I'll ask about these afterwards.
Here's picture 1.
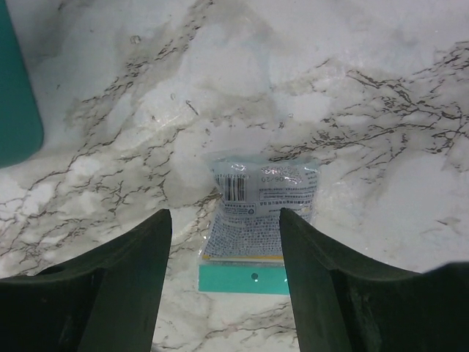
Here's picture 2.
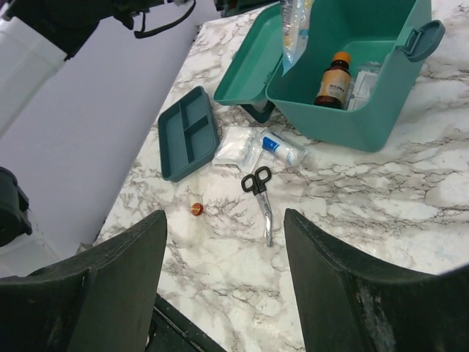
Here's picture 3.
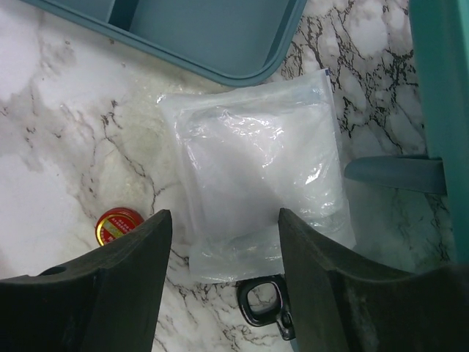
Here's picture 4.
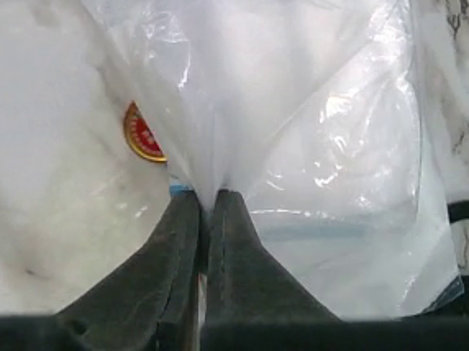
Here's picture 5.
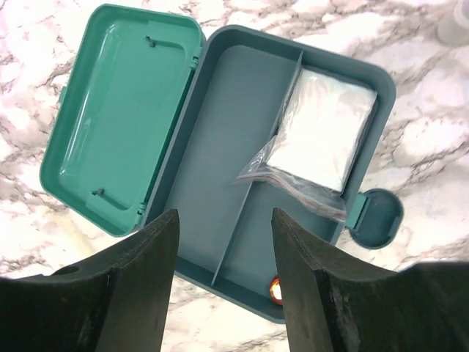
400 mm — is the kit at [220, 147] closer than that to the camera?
Yes.
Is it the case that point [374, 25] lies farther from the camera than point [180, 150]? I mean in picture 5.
Yes.
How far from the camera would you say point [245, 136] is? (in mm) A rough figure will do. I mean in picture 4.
142 mm.
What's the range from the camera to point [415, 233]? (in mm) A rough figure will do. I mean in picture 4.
158 mm.
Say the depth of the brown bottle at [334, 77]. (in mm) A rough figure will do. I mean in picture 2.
447 mm.
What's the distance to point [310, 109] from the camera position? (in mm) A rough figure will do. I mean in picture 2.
374 mm.
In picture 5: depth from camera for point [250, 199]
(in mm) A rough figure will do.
257 mm.
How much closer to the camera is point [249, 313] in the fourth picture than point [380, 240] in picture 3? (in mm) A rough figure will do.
97 mm.
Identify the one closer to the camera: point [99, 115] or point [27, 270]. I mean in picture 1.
Point [99, 115].
